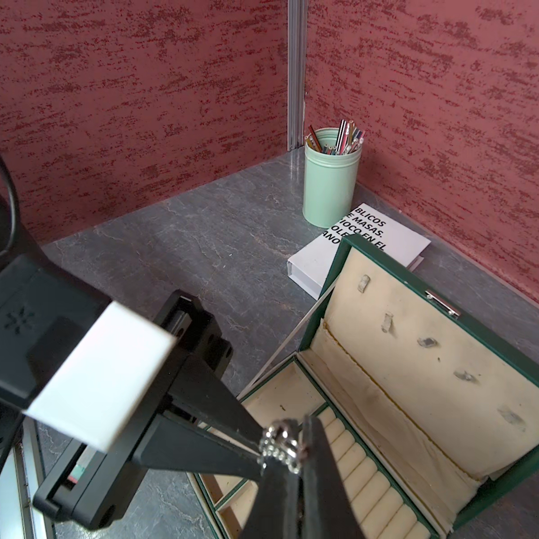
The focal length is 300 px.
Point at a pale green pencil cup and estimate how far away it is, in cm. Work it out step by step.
Position in the image: (330, 171)
Endpoints: (304, 185), (354, 188)
Size in pixels = sqrt((354 - 304)^2 + (188 - 185)^2) = 50 px
Physical size ≈ 9.6 cm
Depth = focal length * physical size / size in pixels = 300 * 9.6 / 50 = 57.6 cm
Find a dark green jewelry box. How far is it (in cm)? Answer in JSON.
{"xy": [456, 416], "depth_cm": 28.5}
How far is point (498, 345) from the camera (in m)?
0.246
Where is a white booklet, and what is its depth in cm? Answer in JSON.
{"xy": [399, 242], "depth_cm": 55.4}
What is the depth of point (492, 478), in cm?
26.7
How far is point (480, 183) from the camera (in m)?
0.544
